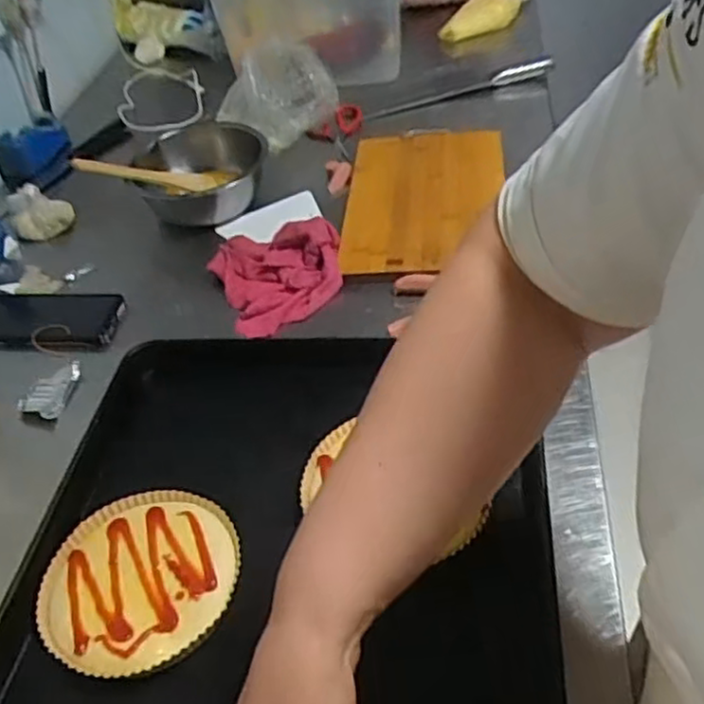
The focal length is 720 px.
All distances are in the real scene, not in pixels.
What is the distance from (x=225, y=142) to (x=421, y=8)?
59.4 centimetres

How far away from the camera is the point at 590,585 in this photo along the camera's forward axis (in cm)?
51.0

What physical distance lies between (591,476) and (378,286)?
30.4cm

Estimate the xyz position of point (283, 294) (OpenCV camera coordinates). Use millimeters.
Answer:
(-73, -62, 773)

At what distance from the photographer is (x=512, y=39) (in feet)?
3.95

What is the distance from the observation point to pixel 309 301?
2.516 feet

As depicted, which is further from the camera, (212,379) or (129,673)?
(212,379)

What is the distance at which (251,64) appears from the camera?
3.003 ft

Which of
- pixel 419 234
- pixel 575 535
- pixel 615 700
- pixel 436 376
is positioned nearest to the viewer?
pixel 436 376

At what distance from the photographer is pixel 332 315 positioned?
746 millimetres

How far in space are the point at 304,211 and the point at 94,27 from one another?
1.698 ft

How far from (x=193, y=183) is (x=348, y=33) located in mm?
527

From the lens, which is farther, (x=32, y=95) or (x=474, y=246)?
(x=32, y=95)

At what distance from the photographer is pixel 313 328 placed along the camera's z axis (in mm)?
736

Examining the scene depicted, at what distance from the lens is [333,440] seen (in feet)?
2.02

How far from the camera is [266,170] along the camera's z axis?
3.158 ft

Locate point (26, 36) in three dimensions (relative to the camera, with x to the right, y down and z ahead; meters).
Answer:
(-0.493, -0.478, 1.088)

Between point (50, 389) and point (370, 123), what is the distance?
0.62 metres

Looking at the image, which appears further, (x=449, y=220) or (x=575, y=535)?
(x=449, y=220)

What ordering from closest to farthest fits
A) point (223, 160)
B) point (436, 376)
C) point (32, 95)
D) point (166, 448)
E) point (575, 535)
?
point (436, 376)
point (575, 535)
point (166, 448)
point (223, 160)
point (32, 95)

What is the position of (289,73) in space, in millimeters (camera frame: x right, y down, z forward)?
(-87, -389, 1001)

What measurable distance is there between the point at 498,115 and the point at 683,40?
2.956ft

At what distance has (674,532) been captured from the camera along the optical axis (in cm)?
21.7
